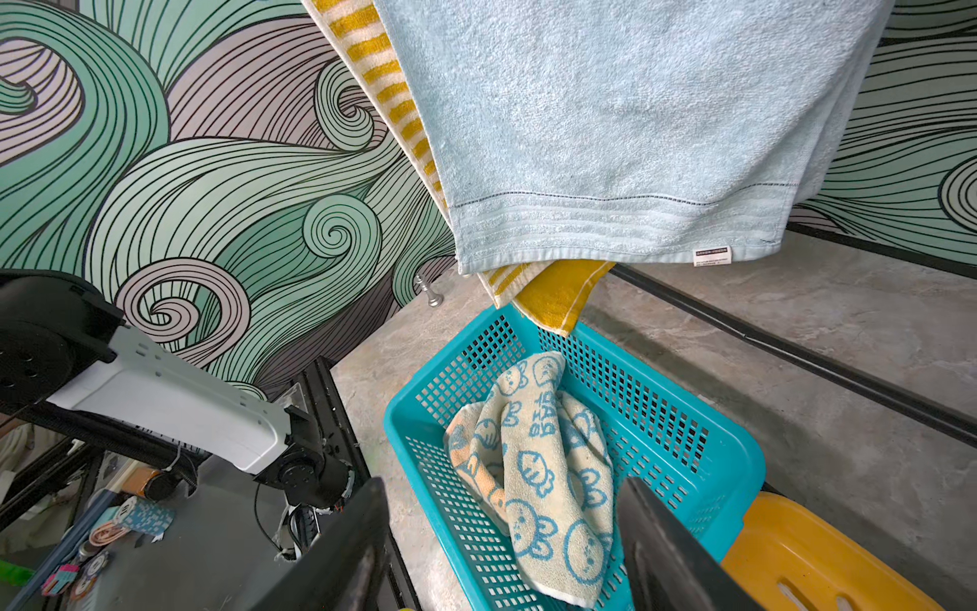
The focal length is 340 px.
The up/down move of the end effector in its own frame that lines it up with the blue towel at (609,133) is 7.8 cm up.
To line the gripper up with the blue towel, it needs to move 8.4 cm to the right.
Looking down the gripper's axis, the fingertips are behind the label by 23.7 cm.
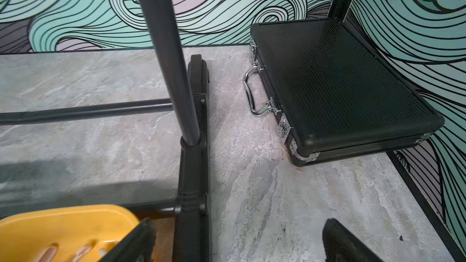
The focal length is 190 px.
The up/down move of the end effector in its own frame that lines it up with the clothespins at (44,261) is 11.5 cm down.
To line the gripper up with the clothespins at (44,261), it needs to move 19.8 cm to the left.
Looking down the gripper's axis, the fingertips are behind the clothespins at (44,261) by 4.8 cm.
